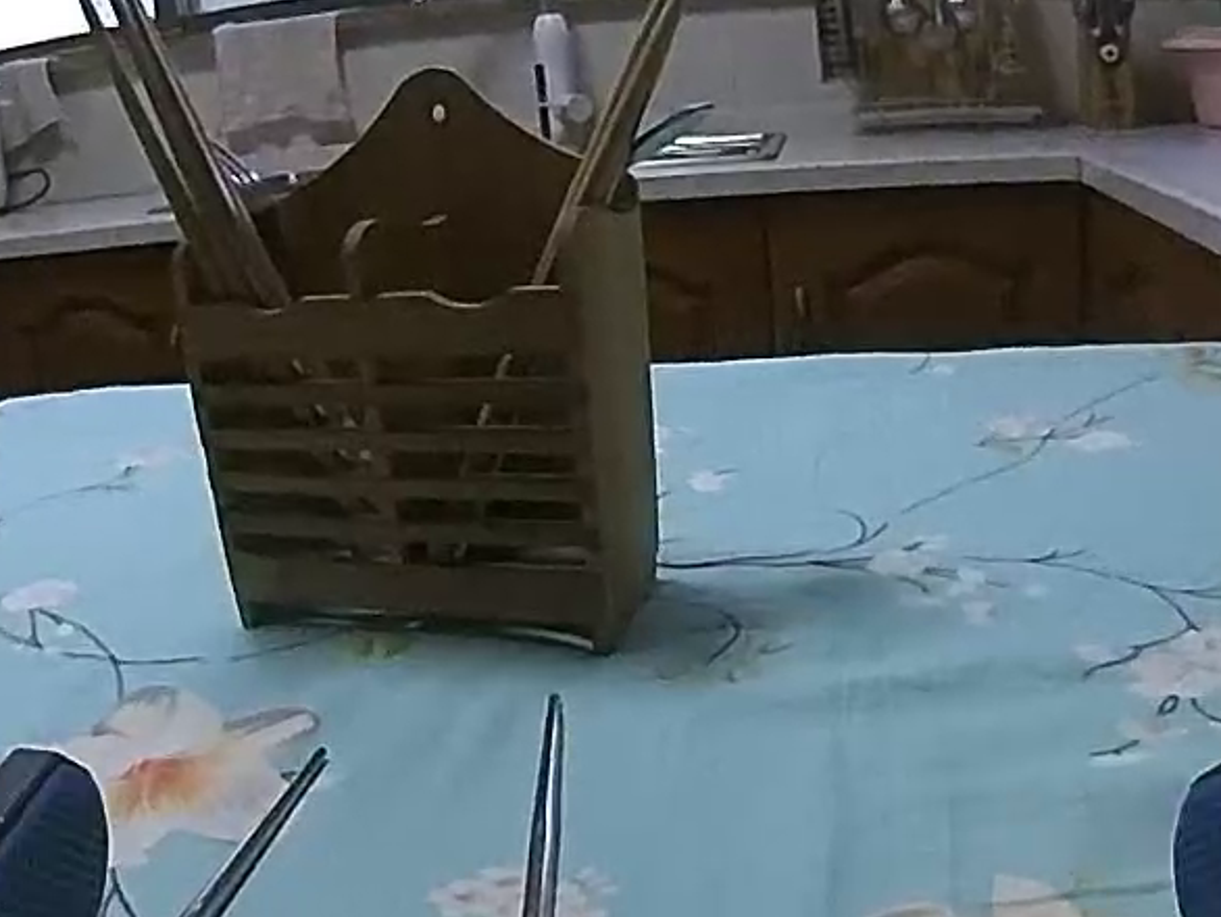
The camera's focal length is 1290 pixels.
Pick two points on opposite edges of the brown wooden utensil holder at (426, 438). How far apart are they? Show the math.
True span ≈ 18.7 cm
Opposite edges: (402, 89), (429, 620)
Span in pixels = √((429 - 402)² + (620 - 89)²) = 532 px
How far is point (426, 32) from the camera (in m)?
1.985
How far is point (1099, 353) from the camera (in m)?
0.695
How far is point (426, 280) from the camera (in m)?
0.428
